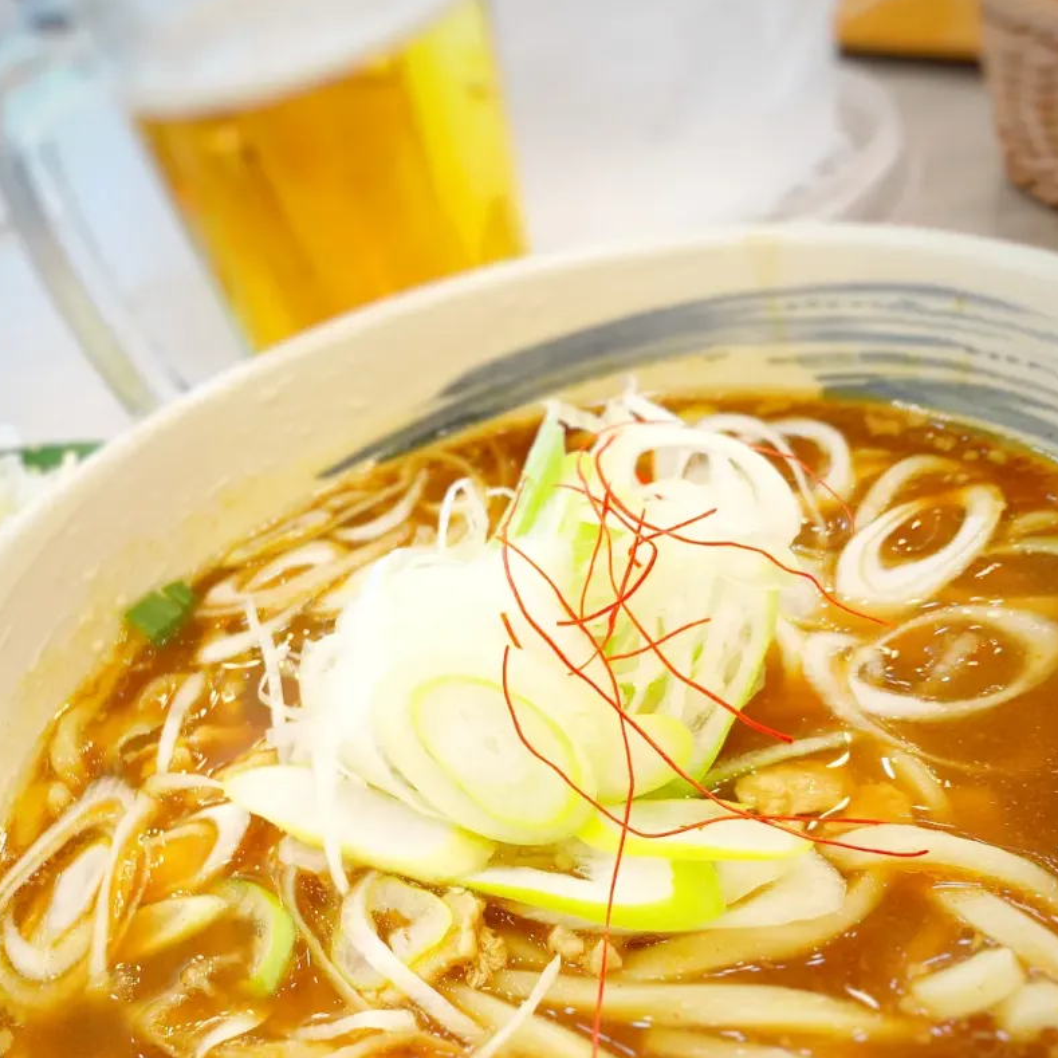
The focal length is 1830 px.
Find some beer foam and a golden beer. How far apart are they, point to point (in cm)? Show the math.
Beer foam: at (287, 28), depth ~ 38.8 cm
Golden beer: at (346, 176), depth ~ 38.4 cm
Offset in the image plane ~ 3.4 cm
Depth offset = 38.8 - 38.4 = 0.4 cm
Total distance = sqrt(offset in the image plane**2 + depth offset**2) = sqrt(3.4**2 + 0.4**2) = 3.4 cm
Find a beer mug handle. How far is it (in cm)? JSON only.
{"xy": [66, 225], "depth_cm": 38.3}
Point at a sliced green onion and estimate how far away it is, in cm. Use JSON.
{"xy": [593, 889], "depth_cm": 26.4}
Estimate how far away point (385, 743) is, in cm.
28.0
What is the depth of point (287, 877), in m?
0.285
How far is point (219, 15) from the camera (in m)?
0.397
